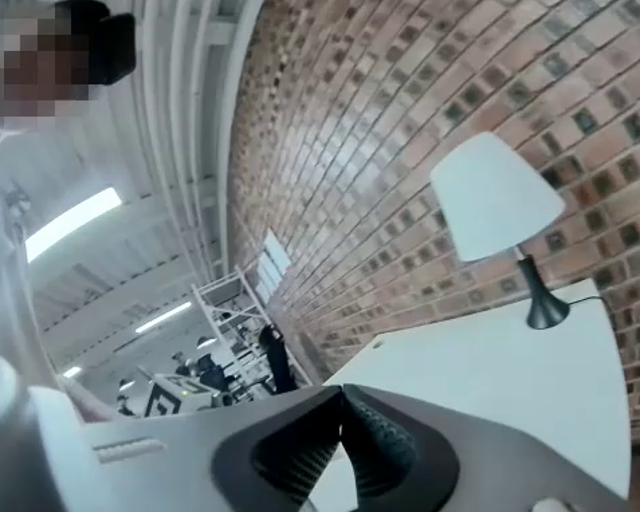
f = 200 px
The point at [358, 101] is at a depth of 556 mm.
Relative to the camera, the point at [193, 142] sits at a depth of 1408 mm.
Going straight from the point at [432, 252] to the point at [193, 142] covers 1818 mm.
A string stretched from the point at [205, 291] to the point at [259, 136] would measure 1966 mm.
